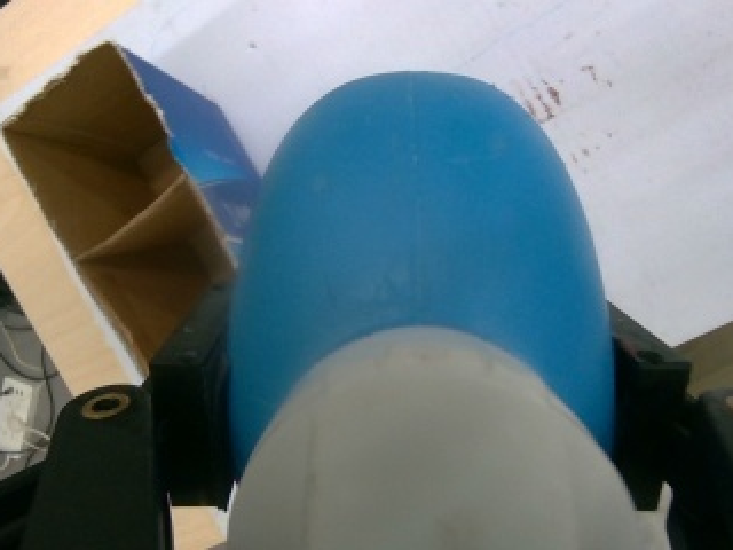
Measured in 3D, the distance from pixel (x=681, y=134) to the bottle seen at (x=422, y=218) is 43.2cm.
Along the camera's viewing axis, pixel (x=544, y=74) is 42.1cm out.
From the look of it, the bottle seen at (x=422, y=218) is 7.7cm from the camera.
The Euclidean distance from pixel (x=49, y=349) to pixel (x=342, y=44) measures 44.5cm.
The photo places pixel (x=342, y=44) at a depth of 43.7cm.
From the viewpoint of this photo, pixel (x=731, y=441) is 6.4cm away.
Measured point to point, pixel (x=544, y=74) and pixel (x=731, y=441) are 41.6cm apart.
